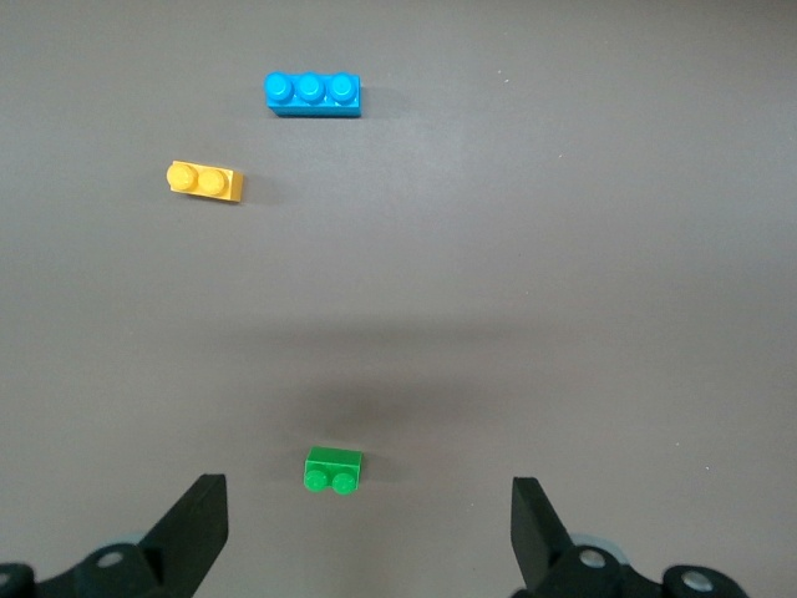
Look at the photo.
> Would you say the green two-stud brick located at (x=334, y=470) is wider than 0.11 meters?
no
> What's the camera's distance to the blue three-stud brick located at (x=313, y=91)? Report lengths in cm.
46.9
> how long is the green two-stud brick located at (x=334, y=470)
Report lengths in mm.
66
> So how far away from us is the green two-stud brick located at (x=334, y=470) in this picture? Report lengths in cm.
56.0
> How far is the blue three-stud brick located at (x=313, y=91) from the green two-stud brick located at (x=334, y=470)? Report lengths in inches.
16.2
